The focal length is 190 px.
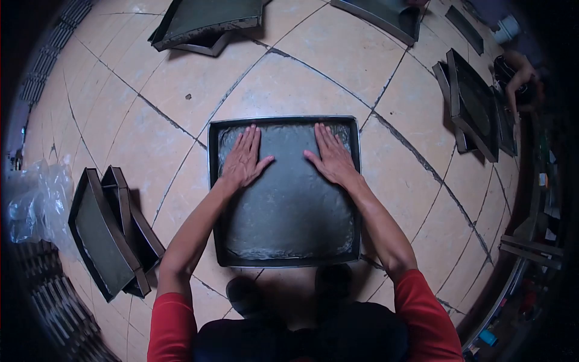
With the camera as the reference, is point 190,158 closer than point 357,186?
No

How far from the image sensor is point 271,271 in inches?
20.85

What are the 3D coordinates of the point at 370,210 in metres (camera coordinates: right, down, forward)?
(0.175, 0.061, 0.370)

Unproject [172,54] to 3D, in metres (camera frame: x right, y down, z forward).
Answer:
(-0.460, -0.499, 0.486)

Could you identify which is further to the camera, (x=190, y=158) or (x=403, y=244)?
(x=190, y=158)

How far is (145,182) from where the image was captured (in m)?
0.505

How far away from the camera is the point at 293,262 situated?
1.732 ft

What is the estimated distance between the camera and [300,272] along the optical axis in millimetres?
525

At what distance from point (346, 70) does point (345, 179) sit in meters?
0.391

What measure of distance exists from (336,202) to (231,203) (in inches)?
11.82

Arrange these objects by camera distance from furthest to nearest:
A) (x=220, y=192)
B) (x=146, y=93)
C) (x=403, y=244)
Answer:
(x=146, y=93) → (x=220, y=192) → (x=403, y=244)

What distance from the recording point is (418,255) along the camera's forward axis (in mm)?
533

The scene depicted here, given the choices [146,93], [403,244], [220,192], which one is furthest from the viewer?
[146,93]

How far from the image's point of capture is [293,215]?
52.0cm

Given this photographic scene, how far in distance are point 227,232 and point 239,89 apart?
1.441 feet

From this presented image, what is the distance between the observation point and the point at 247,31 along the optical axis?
49.9cm

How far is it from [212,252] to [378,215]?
0.484 m

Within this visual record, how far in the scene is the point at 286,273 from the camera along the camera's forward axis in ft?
1.727

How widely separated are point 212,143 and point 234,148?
6.5 cm

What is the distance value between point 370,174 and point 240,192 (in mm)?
389

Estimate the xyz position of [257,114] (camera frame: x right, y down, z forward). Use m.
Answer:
(-0.094, -0.197, 0.516)

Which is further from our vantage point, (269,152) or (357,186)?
(269,152)

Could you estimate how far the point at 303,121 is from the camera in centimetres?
50.5
